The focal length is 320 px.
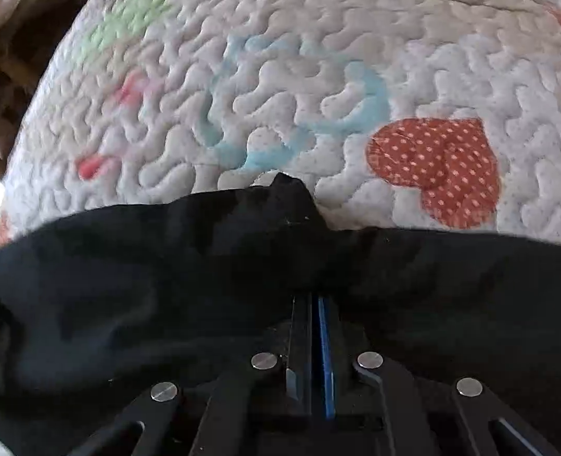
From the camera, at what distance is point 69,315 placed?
5.31 inches

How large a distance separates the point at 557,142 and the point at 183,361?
20.0 cm

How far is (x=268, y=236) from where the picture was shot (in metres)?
0.123

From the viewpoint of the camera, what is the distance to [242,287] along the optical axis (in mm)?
125

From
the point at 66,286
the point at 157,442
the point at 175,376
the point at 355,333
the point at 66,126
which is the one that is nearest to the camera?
the point at 157,442

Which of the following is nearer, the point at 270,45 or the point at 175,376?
the point at 175,376

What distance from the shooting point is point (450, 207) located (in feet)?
0.396

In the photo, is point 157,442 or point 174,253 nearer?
point 157,442

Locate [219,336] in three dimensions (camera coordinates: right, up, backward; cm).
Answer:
(-2.5, -4.4, -12.4)

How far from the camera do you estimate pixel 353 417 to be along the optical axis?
6.3 centimetres

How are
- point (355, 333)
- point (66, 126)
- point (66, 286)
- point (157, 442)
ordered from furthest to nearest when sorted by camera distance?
point (66, 126)
point (66, 286)
point (355, 333)
point (157, 442)

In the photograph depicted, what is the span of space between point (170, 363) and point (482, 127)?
17.4 cm

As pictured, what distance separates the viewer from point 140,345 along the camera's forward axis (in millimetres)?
124

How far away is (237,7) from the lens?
172 mm

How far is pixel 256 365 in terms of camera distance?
79 millimetres

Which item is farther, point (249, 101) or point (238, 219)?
point (249, 101)

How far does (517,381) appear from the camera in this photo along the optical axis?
0.296 ft

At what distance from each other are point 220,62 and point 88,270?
134mm

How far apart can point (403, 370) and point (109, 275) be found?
132 millimetres

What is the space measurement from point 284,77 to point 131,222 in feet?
0.346

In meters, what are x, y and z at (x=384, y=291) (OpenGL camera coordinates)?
(0.039, -0.025, -0.115)

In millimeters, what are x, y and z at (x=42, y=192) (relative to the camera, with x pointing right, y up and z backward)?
(-161, 21, -171)

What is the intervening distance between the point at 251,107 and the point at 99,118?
0.342 feet
